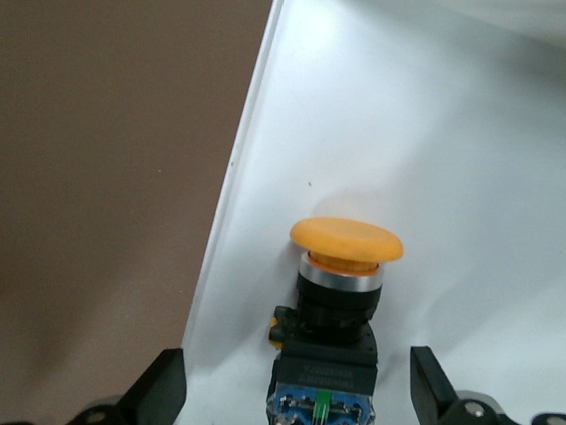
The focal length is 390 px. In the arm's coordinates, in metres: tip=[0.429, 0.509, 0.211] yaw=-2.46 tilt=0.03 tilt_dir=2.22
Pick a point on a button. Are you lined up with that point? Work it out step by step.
Button: at (336, 312)
Going straight down, the gripper lands at: (297, 354)
Offset right in the image ≈ 0.015 m
Offset up in the image ≈ 0.033 m
Image right, in the arm's axes = (cos(yaw), sin(yaw)) = (cos(-2.46), sin(-2.46)) = (-0.777, -0.630)
Image up, in the arm's axes = (-sin(yaw), cos(yaw)) = (0.630, -0.777)
Move = offset right × image right + offset up × image up = 0.015 × (-0.777, -0.630) + 0.033 × (0.630, -0.777) = (0.009, -0.035) m
Target = tip + move = (0.429, 0.509) + (0.009, -0.035) = (0.438, 0.474) m
Distance to move = √(0.009² + (-0.035)²) = 0.036 m
Lined up (within 0.02 m)? 0.036 ≥ 0.02, so no
